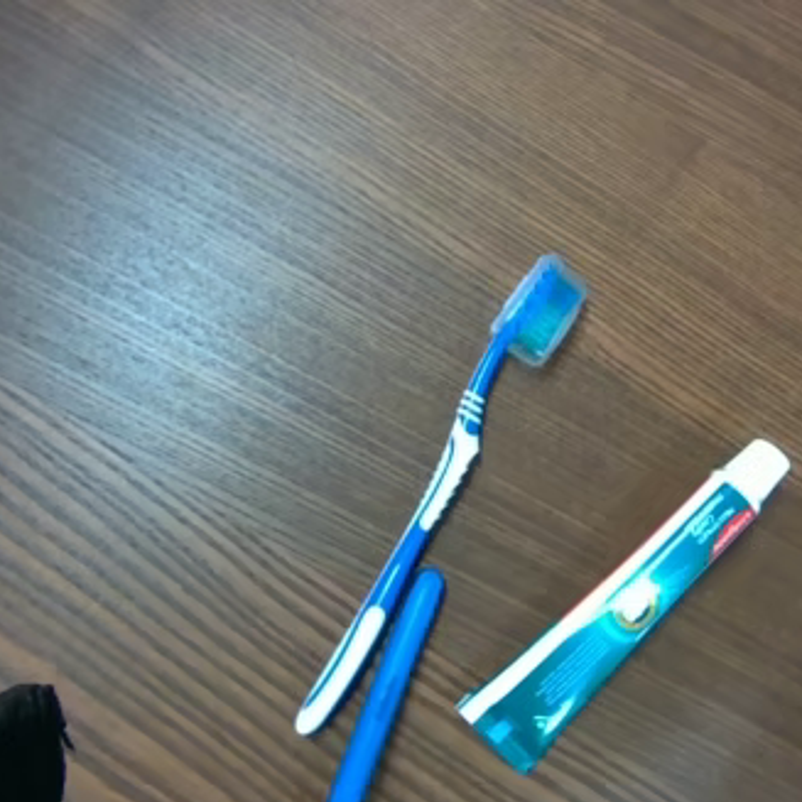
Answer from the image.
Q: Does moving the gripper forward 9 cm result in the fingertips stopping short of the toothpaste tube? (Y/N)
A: Y
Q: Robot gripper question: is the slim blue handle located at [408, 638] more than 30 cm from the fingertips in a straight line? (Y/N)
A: N
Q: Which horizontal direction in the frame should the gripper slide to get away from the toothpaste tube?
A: left
